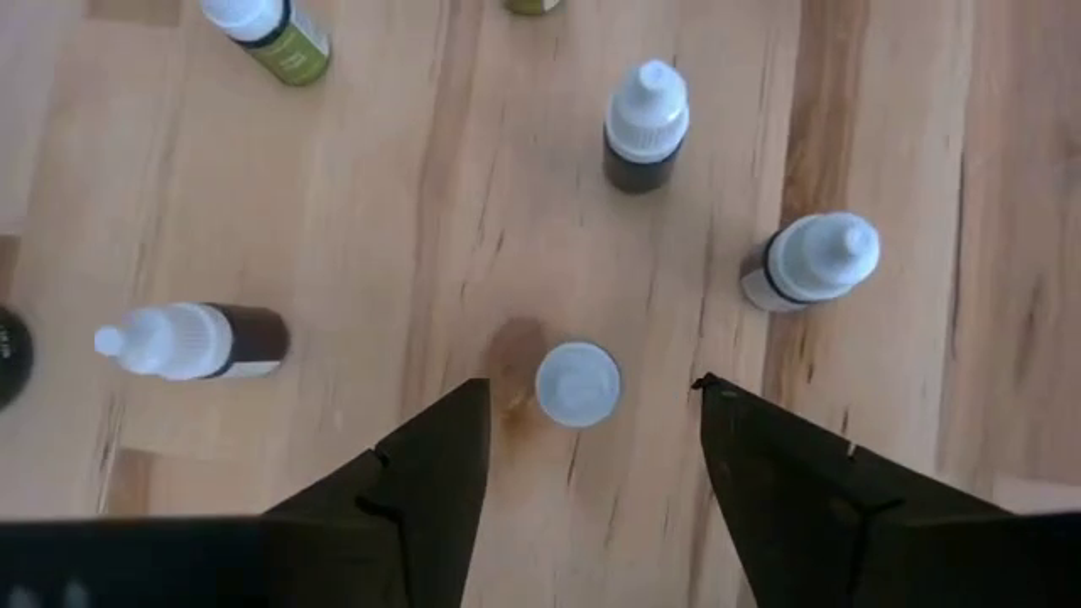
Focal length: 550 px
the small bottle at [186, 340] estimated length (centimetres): 5
